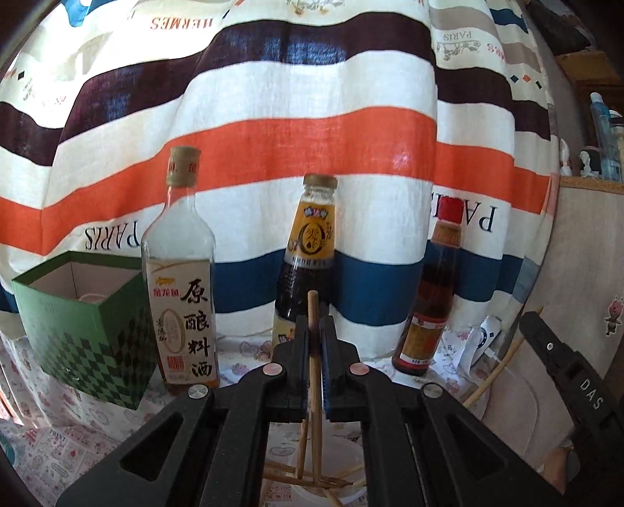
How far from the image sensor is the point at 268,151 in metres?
0.21

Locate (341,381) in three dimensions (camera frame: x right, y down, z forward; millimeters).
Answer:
(10, 41, 74)

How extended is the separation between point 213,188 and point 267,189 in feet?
0.18

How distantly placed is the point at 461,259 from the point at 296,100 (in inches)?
11.08

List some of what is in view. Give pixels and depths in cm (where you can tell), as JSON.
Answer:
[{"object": "wooden chopstick", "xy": [314, 374]}, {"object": "white round container", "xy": [339, 455], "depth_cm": 22.2}, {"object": "green checkered box", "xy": [78, 324]}]

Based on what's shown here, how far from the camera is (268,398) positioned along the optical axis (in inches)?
2.65

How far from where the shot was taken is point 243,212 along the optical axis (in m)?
0.23

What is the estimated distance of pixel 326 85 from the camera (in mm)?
200

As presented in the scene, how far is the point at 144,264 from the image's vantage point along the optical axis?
0.17 m

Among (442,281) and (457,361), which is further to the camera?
(457,361)

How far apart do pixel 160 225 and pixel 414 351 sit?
340 millimetres

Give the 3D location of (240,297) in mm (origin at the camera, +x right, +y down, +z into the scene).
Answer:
(-80, 42, 263)

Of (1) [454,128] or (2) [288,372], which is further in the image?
(1) [454,128]

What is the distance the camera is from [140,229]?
0.22 meters

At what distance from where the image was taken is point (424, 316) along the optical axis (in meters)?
0.29

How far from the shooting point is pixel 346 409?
2.53 inches

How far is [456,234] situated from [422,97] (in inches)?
6.97

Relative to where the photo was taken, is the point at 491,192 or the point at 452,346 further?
the point at 452,346
